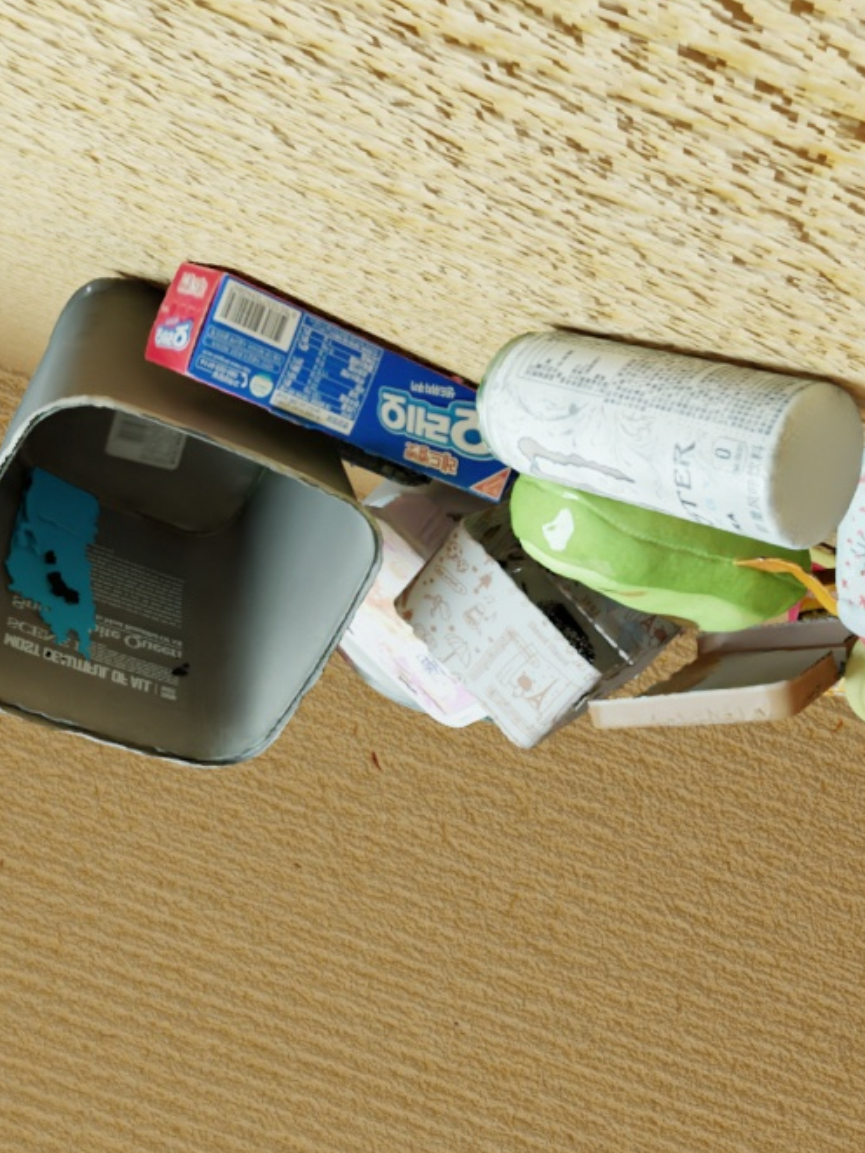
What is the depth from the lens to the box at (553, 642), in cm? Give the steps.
Edges: (444, 539), (624, 686)
Physical size across the view ≈ 14.4 cm
Apparent size = sqrt((624 - 444)^2 + (686 - 539)^2) = 232 px
Focal length ≈ 1600 px
Depth = focal length * physical size / apparent size = 1600 * 14.4 / 232 = 99.3 cm
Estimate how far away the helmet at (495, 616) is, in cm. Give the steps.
Edges: (366, 497), (645, 646)
Physical size across the view ≈ 24.5 cm
Apparent size = sqrt((645 - 366)^2 + (646 - 497)^2) = 316 px
Depth = focal length * physical size / apparent size = 1600 * 24.5 / 316 = 124.1 cm
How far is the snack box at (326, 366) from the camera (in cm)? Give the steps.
Edges: (153, 319), (508, 469)
Physical size across the view ≈ 20.6 cm
Apparent size = sqrt((508 - 153)^2 + (469 - 319)^2) = 385 px
Depth = focal length * physical size / apparent size = 1600 * 20.6 / 385 = 85.6 cm
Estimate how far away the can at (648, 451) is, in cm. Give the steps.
Edges: (478, 388), (860, 473)
Physical size across the view ≈ 14.4 cm
Apparent size = sqrt((860 - 478)^2 + (473 - 388)^2) = 391 px
Depth = focal length * physical size / apparent size = 1600 * 14.4 / 391 = 58.9 cm
